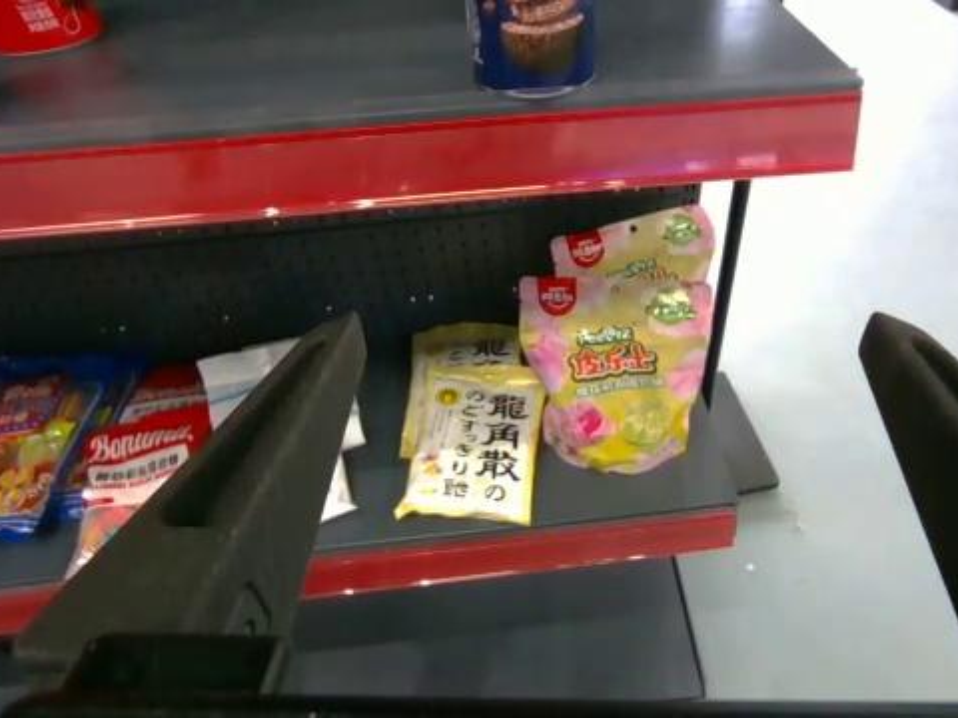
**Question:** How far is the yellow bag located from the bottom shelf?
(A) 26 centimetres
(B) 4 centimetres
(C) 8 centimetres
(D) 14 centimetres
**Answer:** (D) 14 centimetres

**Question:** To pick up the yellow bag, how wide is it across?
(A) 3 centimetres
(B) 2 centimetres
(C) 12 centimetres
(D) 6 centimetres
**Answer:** (C) 12 centimetres

